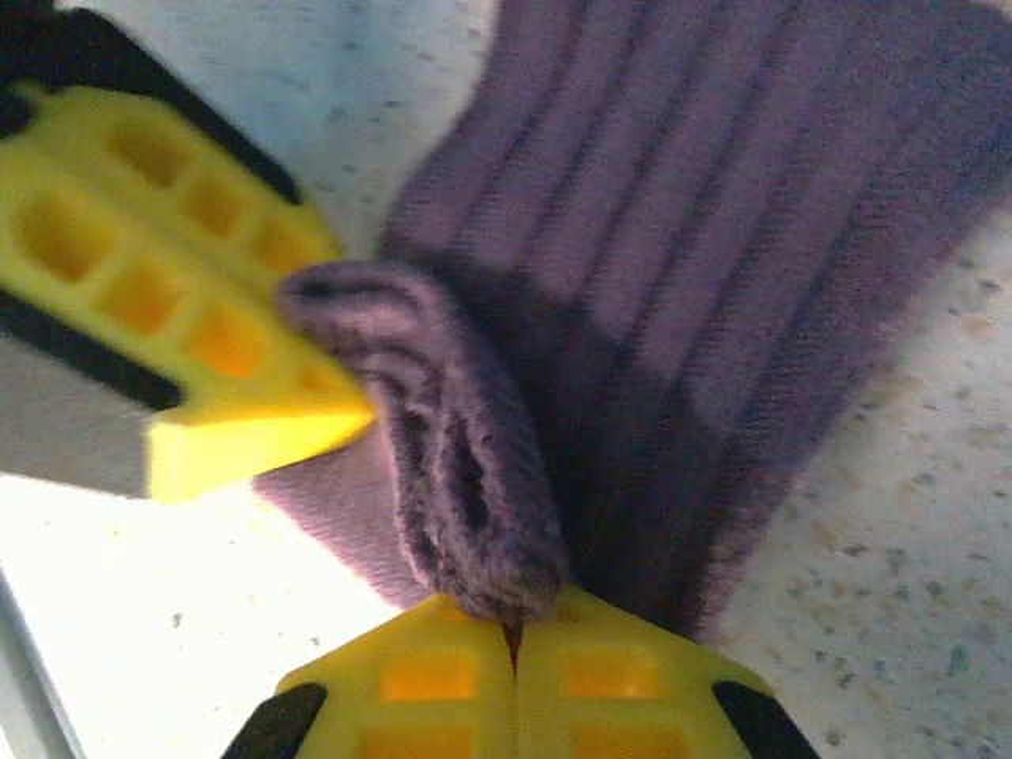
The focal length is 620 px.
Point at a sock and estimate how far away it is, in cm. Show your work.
Location: (687, 206)
Edge pixels: (474, 91), (877, 356)
Span in pixels = √((877 - 474)² + (356 - 91)²) = 482 px
Real span ≈ 8.0 cm
Distance = focal length × real span / span in pixels = 620 × 8.0 / 482 = 10.3 cm
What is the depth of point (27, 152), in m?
0.08
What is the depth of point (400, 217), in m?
0.12
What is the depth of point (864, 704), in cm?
9.0
